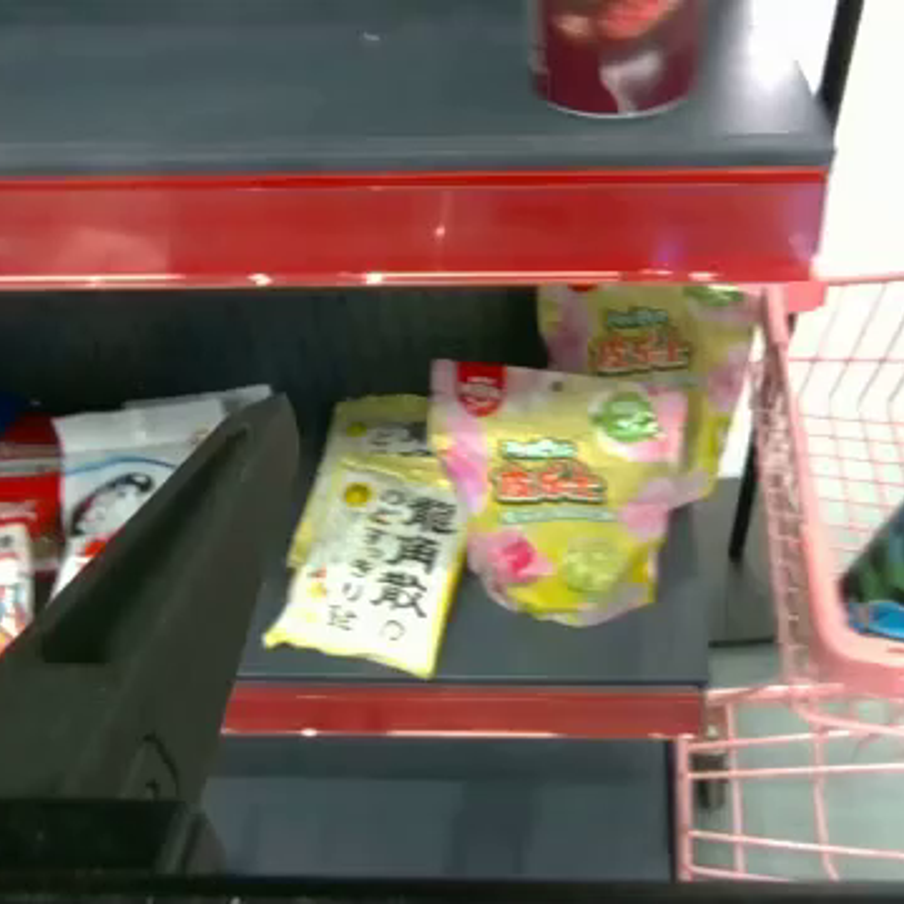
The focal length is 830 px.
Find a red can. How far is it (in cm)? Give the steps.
Position in the image: (611, 46)
Edges: (533, 59), (696, 59)
Apparent span = 696 - 533 = 163 px
True span ≈ 6.0 cm
Distance = focal length · true span / apparent span = 830 · 6.0 / 163 = 30.6 cm
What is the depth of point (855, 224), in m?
1.92
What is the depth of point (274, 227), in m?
0.30
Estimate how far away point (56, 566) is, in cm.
66.5
